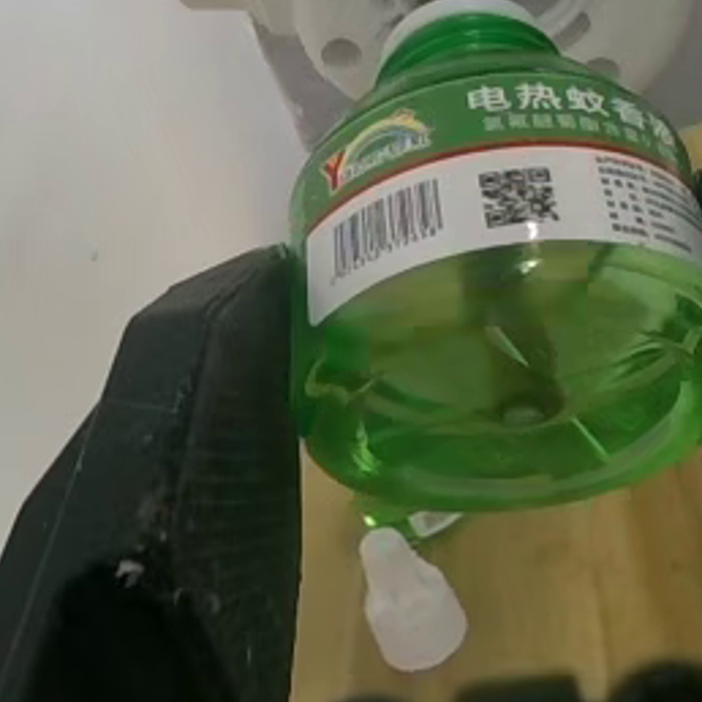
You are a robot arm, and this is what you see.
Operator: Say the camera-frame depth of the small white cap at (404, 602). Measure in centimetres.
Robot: About 33.0cm from the camera.
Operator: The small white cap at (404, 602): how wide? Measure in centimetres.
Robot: 2.7cm or so.
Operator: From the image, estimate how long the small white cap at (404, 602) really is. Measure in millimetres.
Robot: Roughly 46mm.
